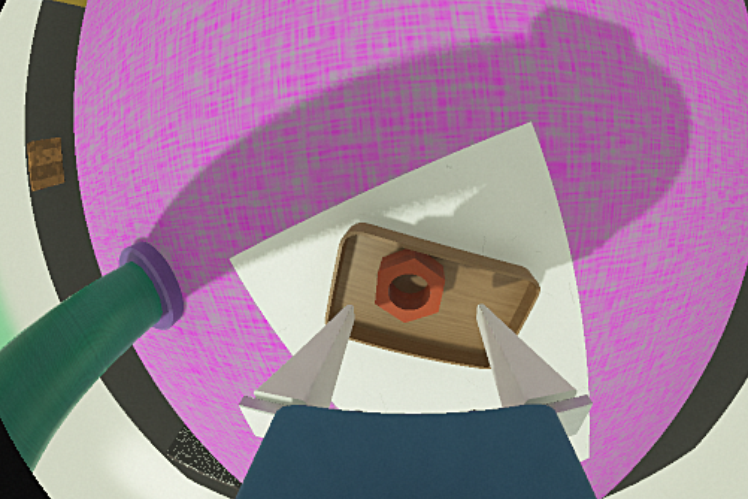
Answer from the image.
Operator: Is the gripper to the left of point (147, 230) in the image?
Robot: No.
Operator: The gripper must shift which way to line up with the tray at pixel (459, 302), left or right?
Robot: Right.
Operator: How far to go forward till I'm level with the nut? Measure in cm.
Robot: 1.6 cm.
